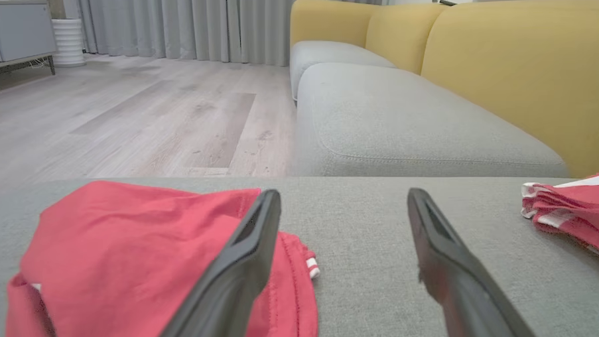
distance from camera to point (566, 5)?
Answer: 75.6 centimeters
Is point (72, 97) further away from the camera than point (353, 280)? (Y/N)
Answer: Y
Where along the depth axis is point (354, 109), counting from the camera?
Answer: 76.9 centimeters
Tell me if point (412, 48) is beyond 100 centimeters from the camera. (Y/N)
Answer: Y
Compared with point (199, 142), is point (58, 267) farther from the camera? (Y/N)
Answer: N
